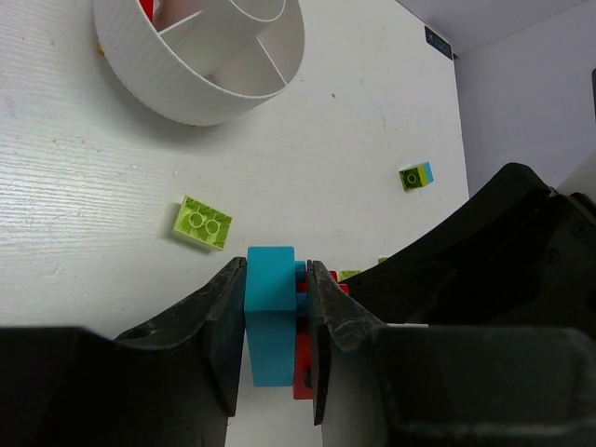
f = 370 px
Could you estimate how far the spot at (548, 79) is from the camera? 67.0 cm
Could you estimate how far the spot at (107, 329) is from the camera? 26.9 cm
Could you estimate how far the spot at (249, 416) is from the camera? 34.0 cm
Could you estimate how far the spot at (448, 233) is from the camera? 16.6 cm
